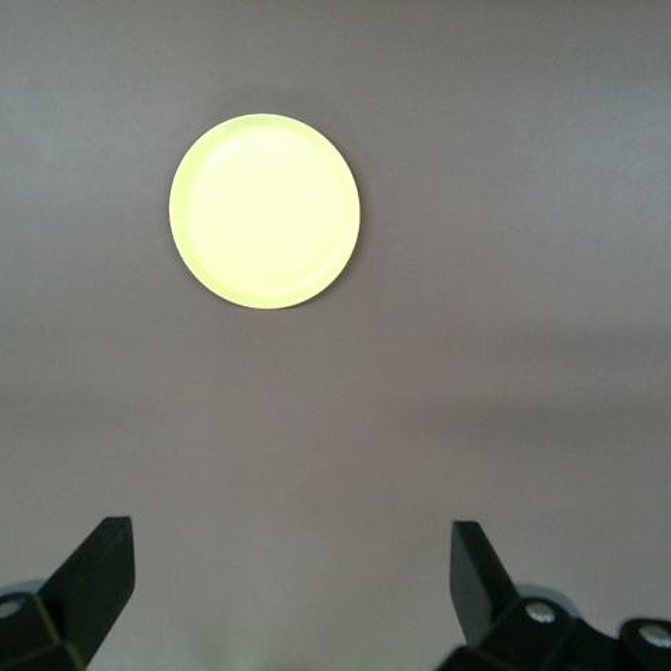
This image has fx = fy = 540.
Compute the x-y correction (end-effector frame, no approach) needed to point the gripper at the yellow plate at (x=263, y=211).
2.2 in left, then 5.5 in up
What's the along-axis gap between the gripper tips and the yellow plate?
15.5 in
